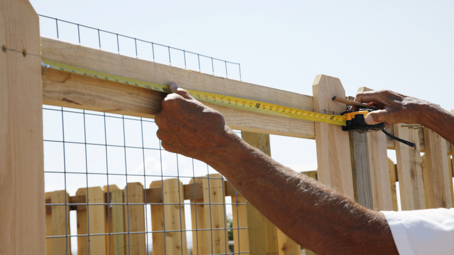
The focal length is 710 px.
1. distance from camera to the wooden board near [160, 77] in metres?
about 1.27 meters
2. please estimate depth for the wooden fence post near [332, 138]
(Unit: metres)
about 1.57 meters
3. What's the depth of the tape measure in this frame in metres?
about 1.33 meters
4. Depth of the surface at [355, 109] from the viewer in metres?
about 1.59 meters
5. What depth does the camera see the surface at [197, 140] at in metres?
about 1.16 meters
6. Depth of the surface at [342, 152] from the viewer in metres?
about 1.59 meters
7. The surface at [279, 204] — depth in metres?
about 1.07 meters
8. Find the real distance, not the image one, between the wooden board near [160, 77] and the wooden fence post near [332, 138]. (Unit: metres)
about 0.48 meters
